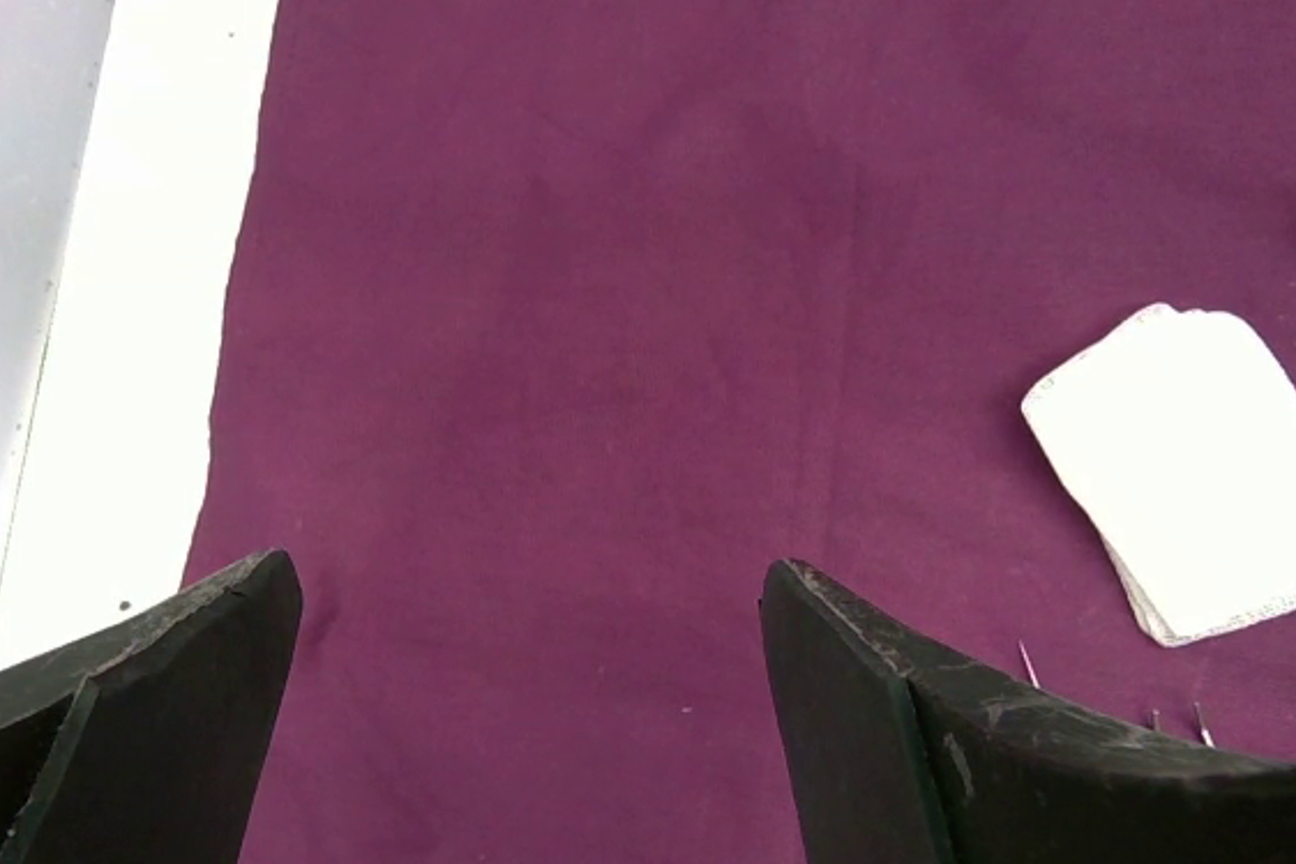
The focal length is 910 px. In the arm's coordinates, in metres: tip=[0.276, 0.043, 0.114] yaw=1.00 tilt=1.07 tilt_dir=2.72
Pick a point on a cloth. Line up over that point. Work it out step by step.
Cloth: pixel (1177, 427)
Where the gripper would land: (635, 596)
Error right in the image ≈ 0.129 m
Error up in the image ≈ 0.036 m
Image right, in the arm's axes = (cos(yaw), sin(yaw)) = (cos(1.00), sin(1.00)) = (0.540, 0.841)
Image up, in the arm's axes = (-sin(yaw), cos(yaw)) = (-0.841, 0.540)
Move = error right * image right + error up * image up = 0.129 * (0.540, 0.841) + 0.036 * (-0.841, 0.540) = (0.039, 0.128) m
Target = tip + move = (0.276, 0.043) + (0.039, 0.128) = (0.315, 0.171) m
Length of the move = sqrt(0.039^2 + 0.128^2) = 0.134 m
Already lined up (within 0.02 m)? 0.134 >= 0.02, so no
